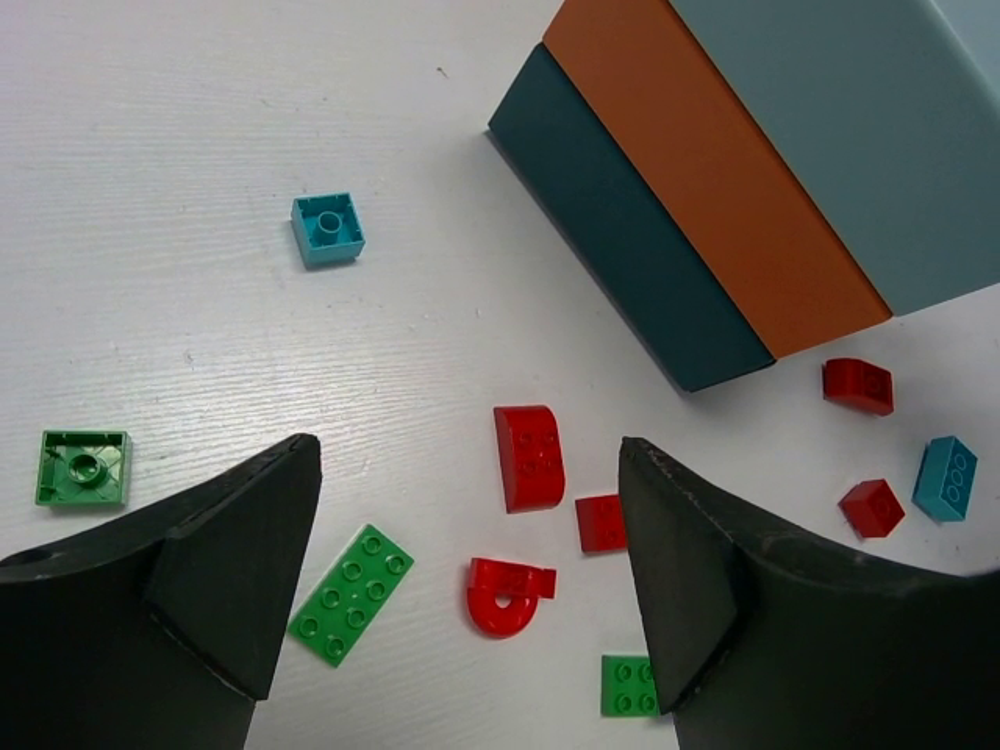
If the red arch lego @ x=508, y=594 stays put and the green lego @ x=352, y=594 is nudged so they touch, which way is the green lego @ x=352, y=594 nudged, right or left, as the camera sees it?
right

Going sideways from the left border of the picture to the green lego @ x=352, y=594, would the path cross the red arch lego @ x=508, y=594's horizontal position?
no

